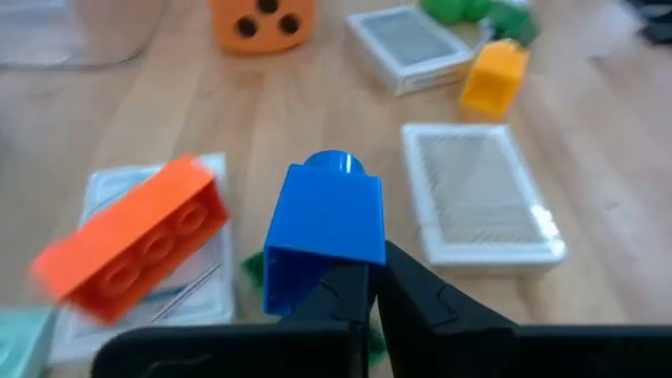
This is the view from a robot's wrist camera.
Is the orange three-stud brick at (132, 250) too wide to go between the gripper's fingers at their full opening of 8 cm?
No.
The flat white picture card is the goal: which vertical direction on screen gets the small blue plastic brick at (327, 227) there?
Down.
Does the yellow brick at (495, 77) appear to the left or to the right of the small blue plastic brick at (327, 227) in the frame?
Right.
Relative to the orange three-stud brick at (132, 250), is the yellow brick at (495, 77) farther from or closer to the camera?
Farther.
